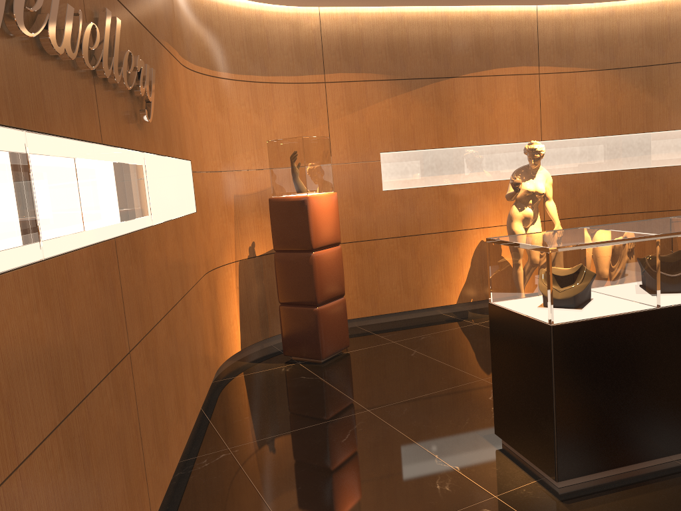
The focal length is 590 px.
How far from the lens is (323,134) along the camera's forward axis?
6.09 metres

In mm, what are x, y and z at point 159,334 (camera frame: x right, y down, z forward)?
(-977, 425, 3178)

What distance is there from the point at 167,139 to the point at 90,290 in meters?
1.83

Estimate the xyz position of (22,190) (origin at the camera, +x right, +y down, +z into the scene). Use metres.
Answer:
(-0.95, -0.19, 1.76)

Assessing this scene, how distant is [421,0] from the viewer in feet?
19.3

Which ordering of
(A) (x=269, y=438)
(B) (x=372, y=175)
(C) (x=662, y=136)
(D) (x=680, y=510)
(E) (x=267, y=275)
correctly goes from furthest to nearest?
1. (C) (x=662, y=136)
2. (B) (x=372, y=175)
3. (E) (x=267, y=275)
4. (A) (x=269, y=438)
5. (D) (x=680, y=510)

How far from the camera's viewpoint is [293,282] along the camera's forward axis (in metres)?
5.24

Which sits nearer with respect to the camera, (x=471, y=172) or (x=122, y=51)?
(x=122, y=51)

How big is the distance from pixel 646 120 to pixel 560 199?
1319 mm

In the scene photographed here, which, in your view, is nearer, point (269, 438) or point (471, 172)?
point (269, 438)

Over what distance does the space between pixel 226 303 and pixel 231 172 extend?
120 centimetres

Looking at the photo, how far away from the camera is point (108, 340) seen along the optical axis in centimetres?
237

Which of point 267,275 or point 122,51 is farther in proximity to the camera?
point 267,275

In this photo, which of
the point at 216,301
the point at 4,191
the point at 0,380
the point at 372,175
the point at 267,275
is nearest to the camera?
the point at 0,380

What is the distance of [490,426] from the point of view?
3727mm

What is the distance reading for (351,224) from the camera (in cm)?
627

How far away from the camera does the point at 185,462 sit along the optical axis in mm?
3576

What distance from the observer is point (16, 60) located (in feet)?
5.86

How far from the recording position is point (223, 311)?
5235 mm

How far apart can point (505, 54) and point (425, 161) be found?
59.2 inches

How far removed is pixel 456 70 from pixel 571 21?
1.51m

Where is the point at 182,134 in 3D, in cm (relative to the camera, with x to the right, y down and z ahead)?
(-117, -90, 437)

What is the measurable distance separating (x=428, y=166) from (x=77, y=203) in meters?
4.72
